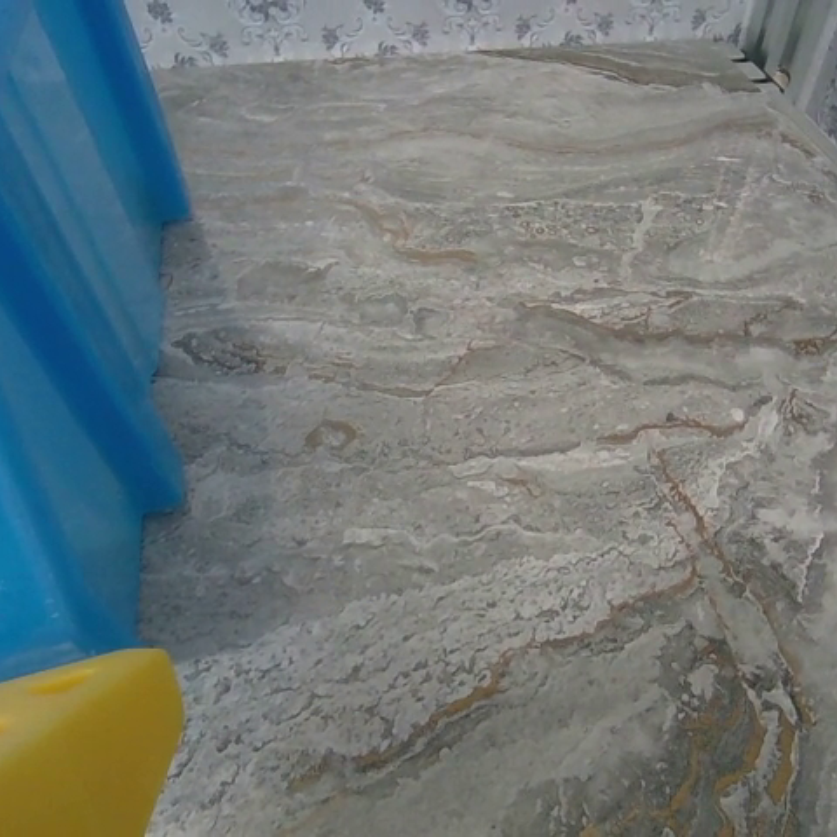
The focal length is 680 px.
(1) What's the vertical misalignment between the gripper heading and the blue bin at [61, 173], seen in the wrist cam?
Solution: up: 2.2 in
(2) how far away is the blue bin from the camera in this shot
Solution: 6.1 in
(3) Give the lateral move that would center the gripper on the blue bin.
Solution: left: 4.1 in
